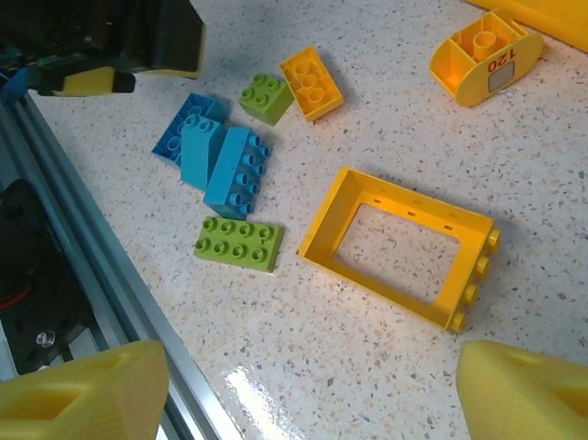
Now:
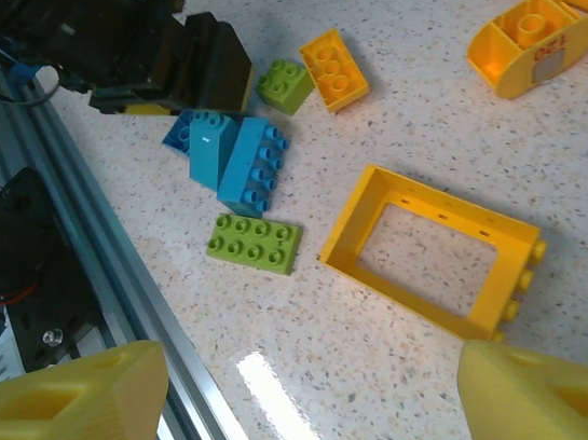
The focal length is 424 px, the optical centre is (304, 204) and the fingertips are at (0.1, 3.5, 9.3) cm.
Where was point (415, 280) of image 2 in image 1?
[386, 272]
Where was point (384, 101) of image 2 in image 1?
[358, 111]
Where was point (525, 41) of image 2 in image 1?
[479, 55]
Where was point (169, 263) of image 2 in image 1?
[159, 265]
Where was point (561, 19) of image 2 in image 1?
[509, 36]
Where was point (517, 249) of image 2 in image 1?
[476, 240]
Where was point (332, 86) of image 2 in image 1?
[310, 98]
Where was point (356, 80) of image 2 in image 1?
[332, 92]
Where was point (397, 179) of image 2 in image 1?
[369, 180]
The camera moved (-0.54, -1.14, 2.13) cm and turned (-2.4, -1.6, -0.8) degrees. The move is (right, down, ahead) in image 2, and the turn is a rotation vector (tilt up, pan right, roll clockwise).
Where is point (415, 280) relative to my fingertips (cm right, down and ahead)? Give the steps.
Match in image 1: (386, 272)
Lens distortion: small
Without the rotation = (386, 272) rotated by (2.4, 1.6, 0.8) degrees = (397, 255)
Parallax in y = 255 - 280 = -25 px
Pixels from centre = 255 - 204 = 51 px
Depth = (focal length * move down - pixels from centre * move ahead) / parallax = (424 * (-1.14) - 51 * 2.13) / (-25) = (-483.36 - 108.63) / (-25) = -591.99 / (-25) = 23.7 cm
Right of the camera = (x - centre x) * depth / focal length = (415 - 304) * 23.7 / 424 = 6.2 cm
Down from the camera = (y - centre y) * depth / focal length = (280 - 204) * 23.7 / 424 = 4.2 cm
From the fingertips = (right, down, depth) - fingertips = (6.2, 4.2, 23.7) - (0.1, 3.5, 9.3) = (6.1, 0.7, 14.4) cm
Would closing now pinch that exact spot? no
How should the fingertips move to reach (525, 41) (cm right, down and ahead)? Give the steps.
Match in image 1: (479, 55)
Lens distortion: small
Without the rotation = (479, 55) rotated by (2.4, 1.6, 0.8) degrees = (498, 35)
Parallax in x = 498 - 525 = -27 px
Pixels from centre = 498 - 304 = 194 px
Depth = (focal length * move right - pixels from centre * move ahead) / parallax = (424 * (-0.54) - 194 * 2.13) / (-27) = (-228.96 - 413.22) / (-27) = -642.18 / (-27) = 23.8 cm
Right of the camera ~ 12.6 cm
Down from the camera ~ -9.3 cm
From the fingertips = (right, down, depth) - fingertips = (12.6, -9.3, 23.8) - (0.1, 3.5, 9.3) = (12.5, -12.8, 14.5) cm
Would closing now pinch that exact spot? no
